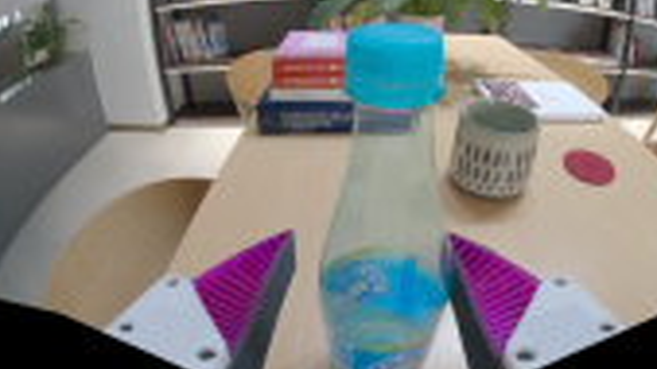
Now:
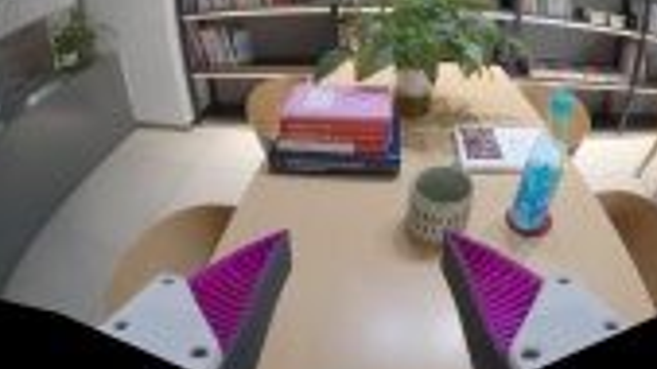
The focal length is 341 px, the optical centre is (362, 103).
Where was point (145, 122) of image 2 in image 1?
[118, 125]
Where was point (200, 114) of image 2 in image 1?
[174, 114]
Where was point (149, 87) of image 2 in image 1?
[121, 85]
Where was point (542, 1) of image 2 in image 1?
out of view
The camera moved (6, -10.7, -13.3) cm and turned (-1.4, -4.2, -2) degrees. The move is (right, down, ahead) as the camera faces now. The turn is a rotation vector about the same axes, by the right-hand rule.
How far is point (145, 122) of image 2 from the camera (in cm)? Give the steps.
Same point in image 1: (118, 125)
Lens distortion: too large to triangulate
Estimated depth ≈ 231.7 cm
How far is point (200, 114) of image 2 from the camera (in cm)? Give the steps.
Same point in image 1: (174, 114)
Lens distortion: too large to triangulate
Estimated depth ≈ 240.8 cm
